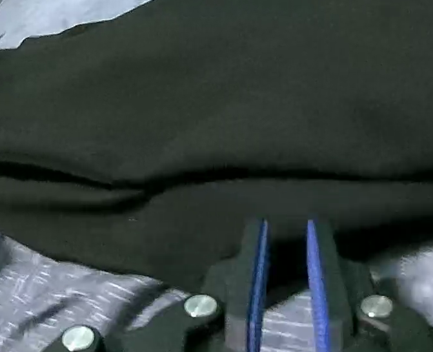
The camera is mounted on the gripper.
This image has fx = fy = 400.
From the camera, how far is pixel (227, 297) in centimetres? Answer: 8.6 cm
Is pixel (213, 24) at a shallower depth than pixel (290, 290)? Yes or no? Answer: no
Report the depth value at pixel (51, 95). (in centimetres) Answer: 26.6 cm
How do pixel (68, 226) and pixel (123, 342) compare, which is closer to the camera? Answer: pixel (123, 342)
